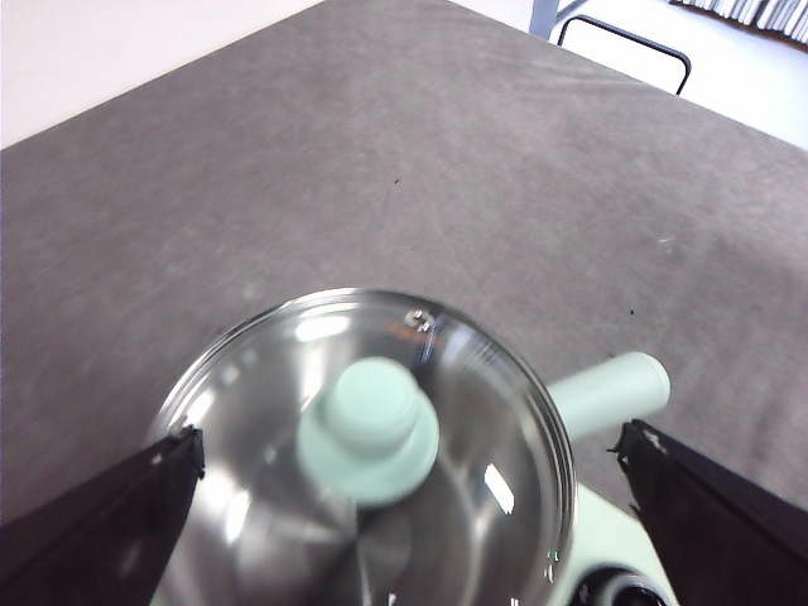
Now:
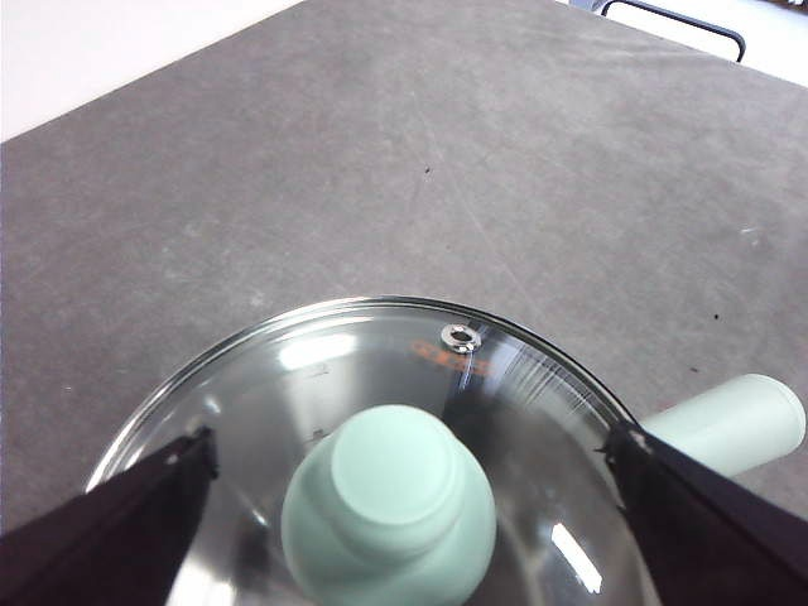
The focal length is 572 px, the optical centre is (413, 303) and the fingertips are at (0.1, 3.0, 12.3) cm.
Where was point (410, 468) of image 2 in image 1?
[386, 394]
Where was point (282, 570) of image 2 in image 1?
[291, 478]
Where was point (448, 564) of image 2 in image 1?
[408, 460]
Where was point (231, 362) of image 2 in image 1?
[249, 340]
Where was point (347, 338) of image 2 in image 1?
[337, 321]
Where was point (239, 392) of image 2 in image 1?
[255, 361]
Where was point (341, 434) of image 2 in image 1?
[341, 375]
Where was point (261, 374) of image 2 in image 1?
[273, 348]
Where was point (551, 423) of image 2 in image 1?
[486, 386]
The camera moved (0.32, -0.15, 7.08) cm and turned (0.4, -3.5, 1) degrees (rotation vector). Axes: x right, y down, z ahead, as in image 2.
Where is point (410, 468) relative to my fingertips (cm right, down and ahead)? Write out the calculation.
Same point in image 1: (386, 394)
Lens distortion: small
Corrected for the turn = (386, 394) rotated by (-0.4, 3.5, -1) degrees = (423, 398)
Parallax in y = 398 − 468 = -70 px
Pixels from centre = 398 − 303 = 95 px
Depth = (focal length × move down − pixels from centre × move ahead) / parallax = (572 × (-0.15) − 95 × 7.08) / (-70) = (-85.8 − 672.6) / (-70) = -758.4 / (-70) = 10.8 cm
Right of the camera = (x − centre x) × depth / focal length = (410 − 413) × 10.8 / 572 = -0.1 cm
Down from the camera = (y − centre y) × depth / focal length = (468 − 303) × 10.8 / 572 = 3.1 cm
From the fingertips = (right, down, depth) − fingertips = (-0.1, 3.1, 10.8) − (0.1, 3.0, 12.3) = (-0.2, 0.1, -1.5) cm
Is that point where the fingertips would close? yes
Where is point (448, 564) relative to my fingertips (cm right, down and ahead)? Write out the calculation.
Same point in image 1: (408, 460)
Lens distortion: small
Corrected for the turn = (408, 460) rotated by (-0.4, 3.5, -1) degrees = (446, 464)
Parallax in y = 464 − 564 = -100 px
Pixels from centre = 464 − 303 = 161 px
Depth = (focal length × move down − pixels from centre × move ahead) / parallax = (572 × (-0.15) − 161 × 7.08) / (-100) = (-85.8 − 1139.88) / (-100) = -1225.68 / (-100) = 12.3 cm
Right of the camera = (x − centre x) × depth / focal length = (448 − 413) × 12.3 / 572 = 0.8 cm
Down from the camera = (y − centre y) × depth / focal length = (564 − 303) × 12.3 / 572 = 5.6 cm
From the fingertips = (right, down, depth) − fingertips = (0.8, 5.6, 12.3) − (0.1, 3.0, 12.3) = (0.7, 2.6, 0.0) cm
Is that point where the fingertips would close? no
